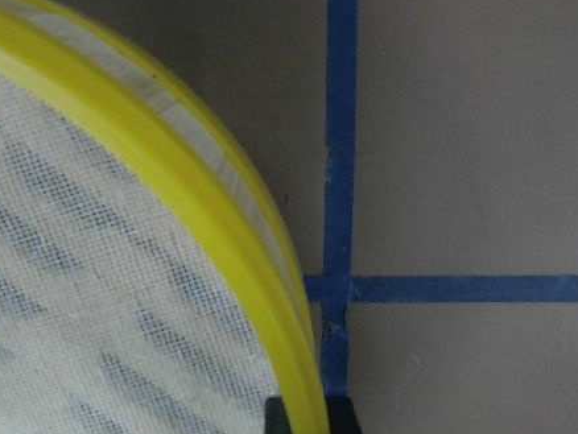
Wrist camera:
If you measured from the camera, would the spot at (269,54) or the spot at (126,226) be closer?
spot at (126,226)
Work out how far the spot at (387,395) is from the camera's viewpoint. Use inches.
9.2
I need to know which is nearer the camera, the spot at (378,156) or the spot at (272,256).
spot at (272,256)
